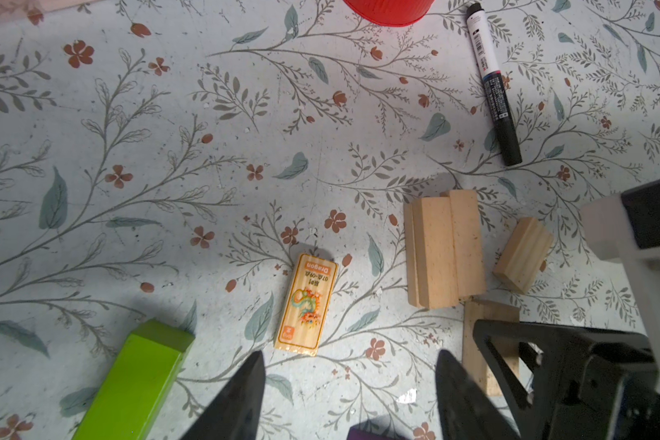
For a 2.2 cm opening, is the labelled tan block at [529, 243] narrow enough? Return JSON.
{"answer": false}
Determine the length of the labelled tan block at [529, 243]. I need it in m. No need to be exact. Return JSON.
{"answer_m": 0.06}
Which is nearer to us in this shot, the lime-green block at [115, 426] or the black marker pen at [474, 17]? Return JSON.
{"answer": "lime-green block"}
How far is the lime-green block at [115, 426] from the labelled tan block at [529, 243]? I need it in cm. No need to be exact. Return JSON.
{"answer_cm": 31}
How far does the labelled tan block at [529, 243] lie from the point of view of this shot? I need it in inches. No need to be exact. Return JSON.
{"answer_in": 10}
